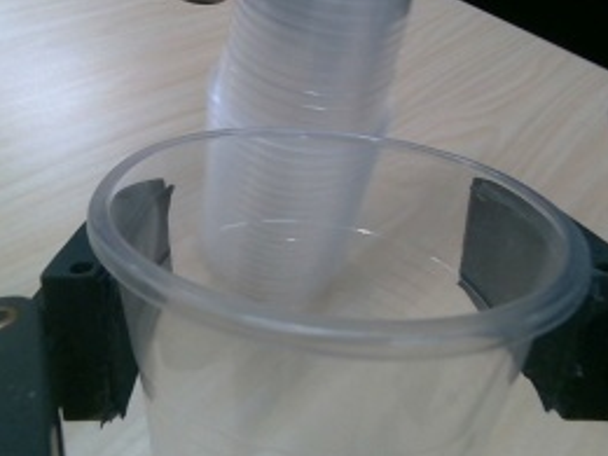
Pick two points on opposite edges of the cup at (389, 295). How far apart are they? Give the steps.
Actual size ≈ 6.2 cm
Endpoints: (122, 295), (581, 295)
Size in the image = 581 - 122 = 459 px
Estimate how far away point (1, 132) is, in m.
0.288
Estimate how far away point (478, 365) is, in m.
0.062
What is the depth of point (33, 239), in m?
0.238
